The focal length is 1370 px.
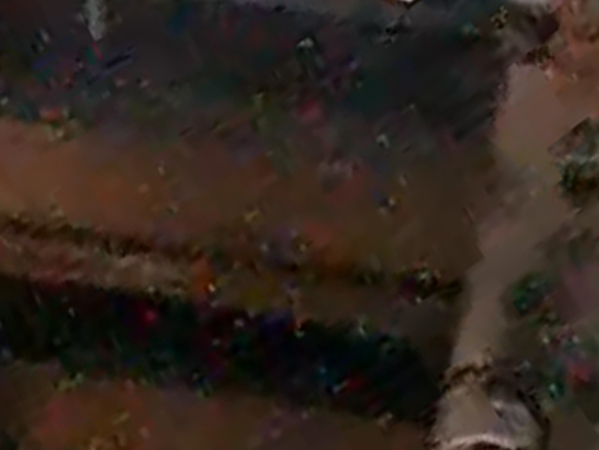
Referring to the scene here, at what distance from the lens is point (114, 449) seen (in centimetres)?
39.2

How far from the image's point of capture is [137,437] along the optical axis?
391mm

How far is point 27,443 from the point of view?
0.389 m

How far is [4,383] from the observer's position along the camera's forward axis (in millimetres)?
387
